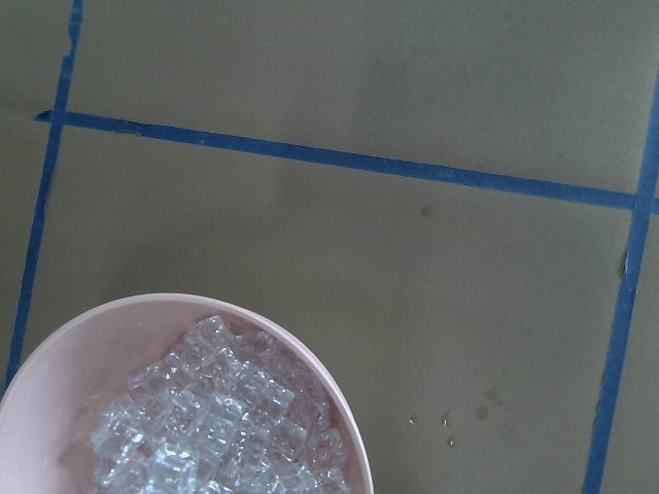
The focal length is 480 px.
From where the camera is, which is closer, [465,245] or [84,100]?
[465,245]

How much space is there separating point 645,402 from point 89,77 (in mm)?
433

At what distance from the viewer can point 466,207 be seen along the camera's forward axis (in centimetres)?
30.8

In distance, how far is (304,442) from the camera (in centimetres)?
28.1

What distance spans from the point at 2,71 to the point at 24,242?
0.429 feet

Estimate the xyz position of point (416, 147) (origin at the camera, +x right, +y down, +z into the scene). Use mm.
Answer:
(56, -64, 313)

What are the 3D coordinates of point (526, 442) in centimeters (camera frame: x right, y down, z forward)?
(12.4, 12.4, 30.0)

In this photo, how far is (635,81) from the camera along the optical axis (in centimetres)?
29.5

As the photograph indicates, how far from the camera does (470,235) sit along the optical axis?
1.009ft

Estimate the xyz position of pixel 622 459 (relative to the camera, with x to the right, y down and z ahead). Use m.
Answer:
(0.180, 0.132, 0.292)

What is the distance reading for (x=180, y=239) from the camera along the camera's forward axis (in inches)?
13.19

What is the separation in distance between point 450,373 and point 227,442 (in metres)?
0.145

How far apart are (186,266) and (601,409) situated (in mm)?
286

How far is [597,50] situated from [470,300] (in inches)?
6.94

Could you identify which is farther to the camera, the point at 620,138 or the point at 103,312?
the point at 620,138

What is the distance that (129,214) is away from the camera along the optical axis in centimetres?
34.1

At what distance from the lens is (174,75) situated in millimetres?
338

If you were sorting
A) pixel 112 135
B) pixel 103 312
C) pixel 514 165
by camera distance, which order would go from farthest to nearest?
pixel 112 135 → pixel 514 165 → pixel 103 312

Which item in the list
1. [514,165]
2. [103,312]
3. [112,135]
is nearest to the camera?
[103,312]

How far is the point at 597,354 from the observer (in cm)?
29.5

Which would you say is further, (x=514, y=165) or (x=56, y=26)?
(x=56, y=26)

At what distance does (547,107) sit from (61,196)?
0.342 m

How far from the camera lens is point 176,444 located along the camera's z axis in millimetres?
276
